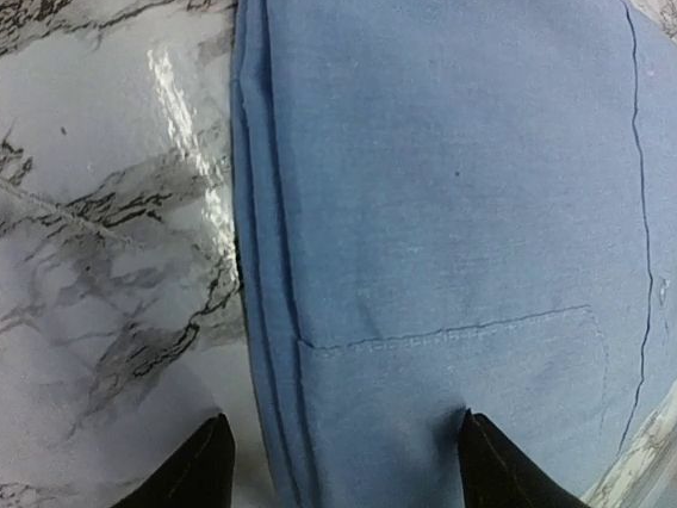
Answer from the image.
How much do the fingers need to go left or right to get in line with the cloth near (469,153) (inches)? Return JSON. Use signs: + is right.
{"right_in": 1.4}
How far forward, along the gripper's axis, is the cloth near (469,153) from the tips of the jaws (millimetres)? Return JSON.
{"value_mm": 50}
